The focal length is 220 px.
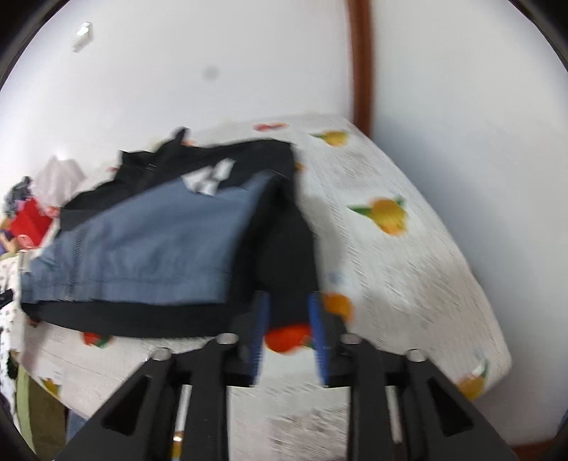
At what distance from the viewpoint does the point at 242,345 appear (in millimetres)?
74

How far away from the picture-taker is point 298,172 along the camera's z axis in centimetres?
33.3

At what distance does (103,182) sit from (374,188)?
63.7 centimetres

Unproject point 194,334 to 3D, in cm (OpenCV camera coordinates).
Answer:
(-7.9, 8.4, 16.3)

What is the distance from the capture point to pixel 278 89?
48.8cm

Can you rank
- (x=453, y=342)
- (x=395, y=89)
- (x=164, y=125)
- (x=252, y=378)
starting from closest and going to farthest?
(x=252, y=378) < (x=453, y=342) < (x=395, y=89) < (x=164, y=125)

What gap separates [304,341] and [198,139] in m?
0.52

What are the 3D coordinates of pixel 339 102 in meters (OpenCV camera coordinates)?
(0.155, -0.386, 0.526)

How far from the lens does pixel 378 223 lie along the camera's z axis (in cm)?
24.8

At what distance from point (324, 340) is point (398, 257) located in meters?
0.17

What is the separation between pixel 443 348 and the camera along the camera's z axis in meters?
0.14

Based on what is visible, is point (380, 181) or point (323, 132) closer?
point (380, 181)

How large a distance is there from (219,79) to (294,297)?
0.56 m

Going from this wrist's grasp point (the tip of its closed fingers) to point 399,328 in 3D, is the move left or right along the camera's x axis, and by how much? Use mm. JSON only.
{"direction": "right", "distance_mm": 99}

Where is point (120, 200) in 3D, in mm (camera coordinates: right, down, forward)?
(-338, -74, 346)

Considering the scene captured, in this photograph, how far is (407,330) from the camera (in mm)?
159

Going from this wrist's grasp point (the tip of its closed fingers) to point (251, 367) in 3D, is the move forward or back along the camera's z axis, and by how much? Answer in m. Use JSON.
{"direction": "back", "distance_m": 0.063}

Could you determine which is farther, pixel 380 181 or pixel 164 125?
pixel 164 125

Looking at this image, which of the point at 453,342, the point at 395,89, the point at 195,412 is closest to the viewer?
the point at 195,412

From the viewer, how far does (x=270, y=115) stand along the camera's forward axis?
540 mm

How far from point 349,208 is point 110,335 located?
32.0 centimetres

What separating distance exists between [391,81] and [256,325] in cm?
56.9

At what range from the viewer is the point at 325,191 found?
0.30 meters

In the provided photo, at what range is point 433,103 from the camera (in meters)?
0.28

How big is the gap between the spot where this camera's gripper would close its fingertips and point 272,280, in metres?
0.06

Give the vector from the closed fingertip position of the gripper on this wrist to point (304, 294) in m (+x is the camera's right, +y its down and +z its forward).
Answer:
(0.014, 0.012, 0.050)

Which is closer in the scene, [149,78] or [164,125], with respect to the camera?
[149,78]
